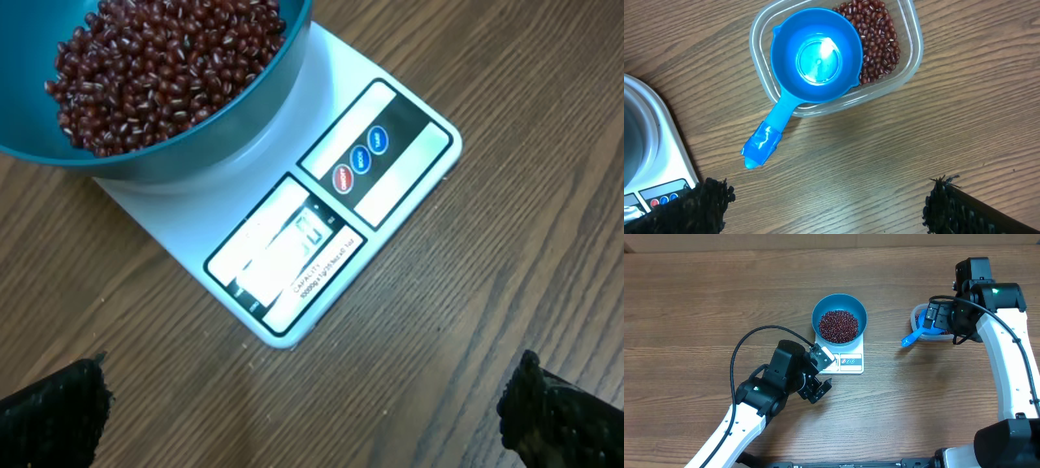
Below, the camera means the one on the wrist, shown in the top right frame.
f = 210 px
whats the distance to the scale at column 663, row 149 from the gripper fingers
10.8 in from the fingertips.

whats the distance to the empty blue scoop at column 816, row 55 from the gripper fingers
6.4 in from the fingertips.

